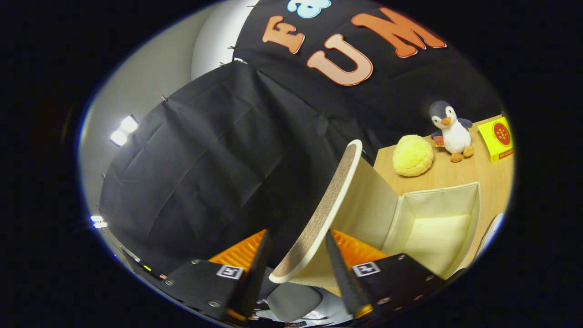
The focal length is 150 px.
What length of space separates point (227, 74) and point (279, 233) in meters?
1.334

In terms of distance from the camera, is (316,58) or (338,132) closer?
(316,58)

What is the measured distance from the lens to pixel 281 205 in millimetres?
887

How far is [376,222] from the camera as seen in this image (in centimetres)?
22.0

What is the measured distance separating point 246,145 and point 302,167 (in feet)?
1.288

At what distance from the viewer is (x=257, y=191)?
0.828 meters

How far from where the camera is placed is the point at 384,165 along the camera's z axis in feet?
2.225

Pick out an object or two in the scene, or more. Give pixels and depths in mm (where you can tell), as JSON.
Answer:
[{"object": "yellow plush ball", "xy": [412, 156], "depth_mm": 390}, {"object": "storage box", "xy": [437, 228]}, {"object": "yellow carton", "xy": [496, 138]}, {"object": "toy penguin", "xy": [451, 130]}, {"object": "bench", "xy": [460, 173]}]

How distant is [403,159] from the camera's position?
1.392 feet

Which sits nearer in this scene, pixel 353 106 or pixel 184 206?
pixel 184 206

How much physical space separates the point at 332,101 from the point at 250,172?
0.718 meters

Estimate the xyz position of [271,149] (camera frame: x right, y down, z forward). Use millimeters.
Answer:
(-152, -144, 885)

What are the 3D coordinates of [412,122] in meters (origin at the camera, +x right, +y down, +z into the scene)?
(0.643, -0.303, 0.603)

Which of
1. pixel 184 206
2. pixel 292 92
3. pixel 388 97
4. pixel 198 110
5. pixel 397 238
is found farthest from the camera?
pixel 292 92

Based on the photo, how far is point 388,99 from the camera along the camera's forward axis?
58.8 centimetres

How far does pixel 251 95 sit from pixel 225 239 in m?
1.066

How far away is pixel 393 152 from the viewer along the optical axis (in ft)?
2.236

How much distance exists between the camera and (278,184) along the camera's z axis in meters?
0.893
